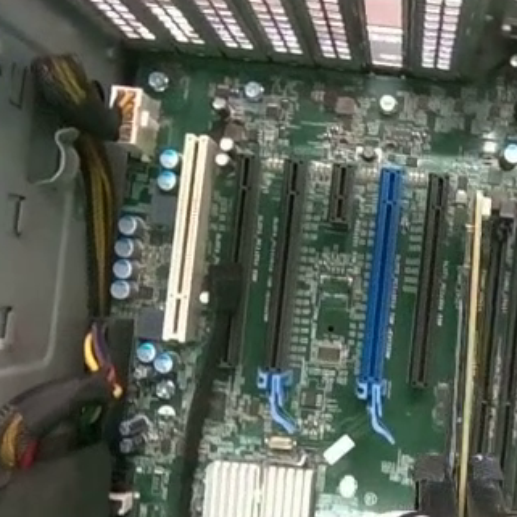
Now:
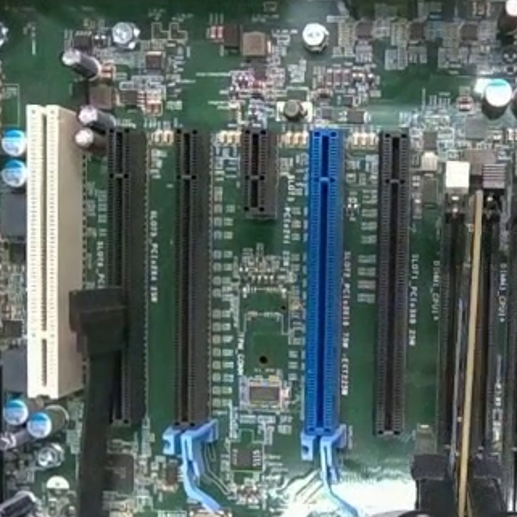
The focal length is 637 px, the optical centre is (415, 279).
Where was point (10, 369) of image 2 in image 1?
[142, 321]
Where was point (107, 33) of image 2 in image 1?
[240, 88]
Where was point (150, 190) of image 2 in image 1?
[259, 201]
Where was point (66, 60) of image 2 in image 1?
[215, 105]
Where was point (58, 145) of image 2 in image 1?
[205, 163]
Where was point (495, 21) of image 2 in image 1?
[512, 105]
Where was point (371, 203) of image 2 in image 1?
[418, 222]
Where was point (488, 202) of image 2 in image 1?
[501, 227]
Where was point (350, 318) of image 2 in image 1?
[396, 302]
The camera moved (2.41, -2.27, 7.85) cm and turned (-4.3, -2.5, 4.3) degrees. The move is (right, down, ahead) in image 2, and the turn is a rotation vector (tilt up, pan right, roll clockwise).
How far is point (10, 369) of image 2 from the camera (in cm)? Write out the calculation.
Same point in image 1: (142, 321)
Lens distortion: too large to triangulate
Depth ≈ 19.8 cm
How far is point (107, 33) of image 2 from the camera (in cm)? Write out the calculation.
Same point in image 1: (240, 88)
Lens distortion: small
Corrected for the turn = (240, 88) rotated by (4.3, 2.5, -4.3) degrees = (250, 50)
Shift in x = 250 - 107 = 143 px
Pixels from centre = 250 - 415 = -165 px
Depth = (focal length × move right - pixels from centre × move ahead) / shift = (637 × 2.41 - (-165) × 7.85) / 143 = (1535.17 - (-1295.25)) / 143 = 2830.42 / 143 = 19.8 cm
